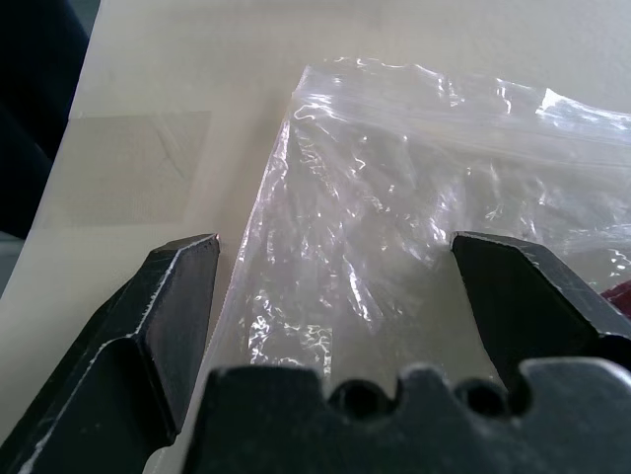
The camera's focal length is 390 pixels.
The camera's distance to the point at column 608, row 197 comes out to 4.2 inches.
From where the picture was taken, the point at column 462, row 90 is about 5.0 inches away.
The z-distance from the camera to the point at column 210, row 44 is 5.7 inches.
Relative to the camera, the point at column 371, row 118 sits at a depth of 4.7 inches.
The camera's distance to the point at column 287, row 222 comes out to 4.0 inches.
